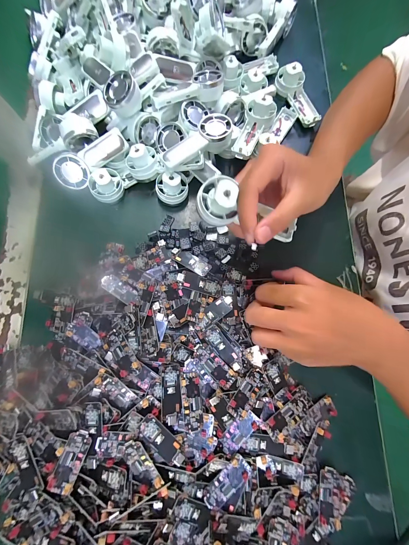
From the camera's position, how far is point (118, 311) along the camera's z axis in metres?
0.246

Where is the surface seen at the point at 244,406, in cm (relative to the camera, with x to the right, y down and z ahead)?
(3.9, 13.2, 22.0)

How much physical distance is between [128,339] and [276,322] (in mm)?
148

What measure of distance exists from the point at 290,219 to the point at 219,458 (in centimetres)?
23.3

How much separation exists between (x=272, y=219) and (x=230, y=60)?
10.70 inches

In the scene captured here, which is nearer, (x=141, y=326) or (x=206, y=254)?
(x=141, y=326)

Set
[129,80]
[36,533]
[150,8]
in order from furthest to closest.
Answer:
[150,8], [129,80], [36,533]

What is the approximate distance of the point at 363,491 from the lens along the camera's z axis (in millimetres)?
231

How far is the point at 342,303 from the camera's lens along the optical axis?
0.204 m

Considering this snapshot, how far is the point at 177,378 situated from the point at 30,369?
153 millimetres

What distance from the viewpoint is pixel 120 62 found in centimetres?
27.1

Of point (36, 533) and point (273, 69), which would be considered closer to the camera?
point (36, 533)

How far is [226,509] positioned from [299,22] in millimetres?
633

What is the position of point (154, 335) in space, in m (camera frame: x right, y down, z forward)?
(-0.052, 0.064, 0.229)

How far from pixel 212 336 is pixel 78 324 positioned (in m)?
0.148

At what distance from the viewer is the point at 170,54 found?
29.2 cm

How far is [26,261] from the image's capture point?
0.894ft

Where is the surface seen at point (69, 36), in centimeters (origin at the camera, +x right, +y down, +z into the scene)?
(-15.5, -27.1, 25.8)

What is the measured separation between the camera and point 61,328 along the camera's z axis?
248mm

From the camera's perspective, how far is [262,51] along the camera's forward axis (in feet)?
1.062

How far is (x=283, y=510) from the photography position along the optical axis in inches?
8.48

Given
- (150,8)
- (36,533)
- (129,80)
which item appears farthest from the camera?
(150,8)
